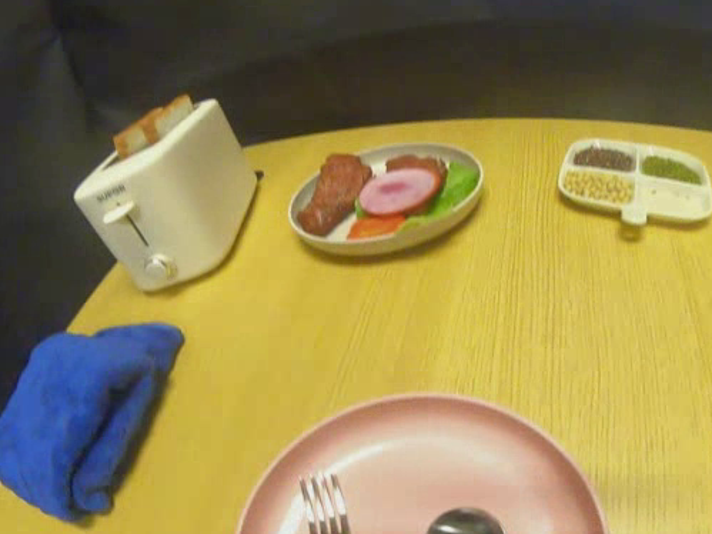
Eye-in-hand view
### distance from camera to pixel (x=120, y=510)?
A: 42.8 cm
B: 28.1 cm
B: 28.1 cm

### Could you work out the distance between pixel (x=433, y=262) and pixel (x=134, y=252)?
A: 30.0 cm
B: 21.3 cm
A: 30.0 cm

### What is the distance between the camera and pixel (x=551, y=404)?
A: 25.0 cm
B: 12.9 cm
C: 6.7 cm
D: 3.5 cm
A: 25.0 cm

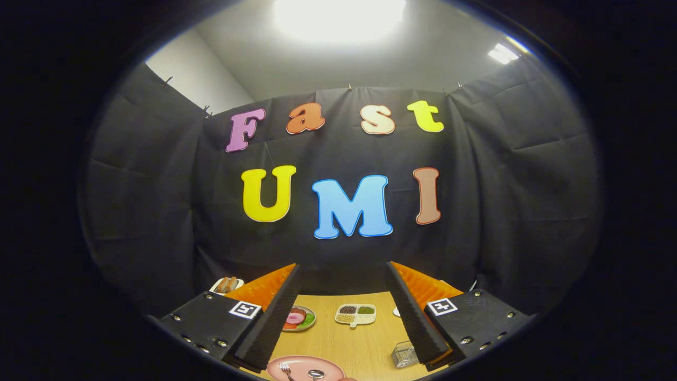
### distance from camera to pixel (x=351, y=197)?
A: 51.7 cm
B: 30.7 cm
A: 51.7 cm

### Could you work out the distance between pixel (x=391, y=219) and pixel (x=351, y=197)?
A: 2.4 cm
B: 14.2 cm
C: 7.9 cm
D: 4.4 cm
B: 14.2 cm

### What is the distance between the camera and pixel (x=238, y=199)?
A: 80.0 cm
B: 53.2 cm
B: 53.2 cm

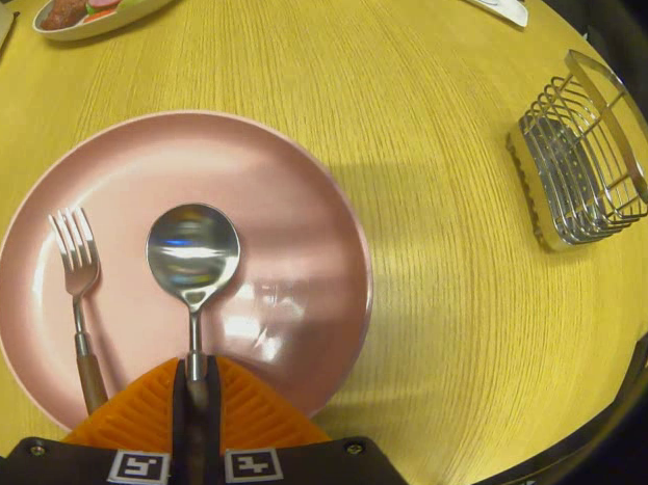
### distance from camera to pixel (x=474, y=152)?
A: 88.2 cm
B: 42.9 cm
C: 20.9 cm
C: 20.9 cm

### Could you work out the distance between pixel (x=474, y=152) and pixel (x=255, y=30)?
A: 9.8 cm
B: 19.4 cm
B: 19.4 cm

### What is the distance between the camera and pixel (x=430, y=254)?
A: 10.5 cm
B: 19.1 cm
B: 19.1 cm

